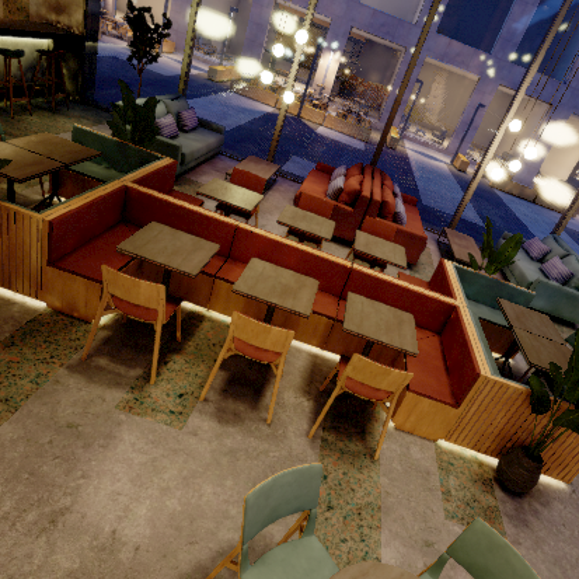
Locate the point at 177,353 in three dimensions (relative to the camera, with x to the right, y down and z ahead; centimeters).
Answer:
(-94, 56, 386)

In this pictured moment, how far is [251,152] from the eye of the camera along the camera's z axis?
11944 mm

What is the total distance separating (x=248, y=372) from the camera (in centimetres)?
392

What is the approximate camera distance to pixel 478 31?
28.3 m

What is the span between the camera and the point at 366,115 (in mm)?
25550

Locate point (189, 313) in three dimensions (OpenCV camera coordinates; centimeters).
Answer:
(-95, 24, 441)

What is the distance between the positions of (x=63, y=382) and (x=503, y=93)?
110 feet

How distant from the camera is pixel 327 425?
3626mm

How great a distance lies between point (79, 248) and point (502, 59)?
24.5 m

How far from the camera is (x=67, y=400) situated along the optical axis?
3148 mm

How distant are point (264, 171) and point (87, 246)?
4.62 metres

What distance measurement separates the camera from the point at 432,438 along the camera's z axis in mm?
3812

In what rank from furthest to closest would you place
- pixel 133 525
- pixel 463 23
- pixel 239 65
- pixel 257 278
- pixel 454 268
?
pixel 463 23 → pixel 239 65 → pixel 454 268 → pixel 257 278 → pixel 133 525

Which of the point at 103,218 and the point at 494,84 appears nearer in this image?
the point at 103,218

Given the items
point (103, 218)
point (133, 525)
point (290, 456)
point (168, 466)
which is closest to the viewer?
point (133, 525)

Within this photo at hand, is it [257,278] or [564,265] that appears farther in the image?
[564,265]

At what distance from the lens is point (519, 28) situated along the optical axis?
21348 millimetres

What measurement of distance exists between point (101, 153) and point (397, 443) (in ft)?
14.3

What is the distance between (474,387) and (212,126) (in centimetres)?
731

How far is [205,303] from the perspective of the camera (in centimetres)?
446

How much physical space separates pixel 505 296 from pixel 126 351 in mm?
4479

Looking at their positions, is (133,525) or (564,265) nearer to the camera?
(133,525)

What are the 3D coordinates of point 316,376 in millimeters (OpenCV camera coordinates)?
(259, 814, 4126)
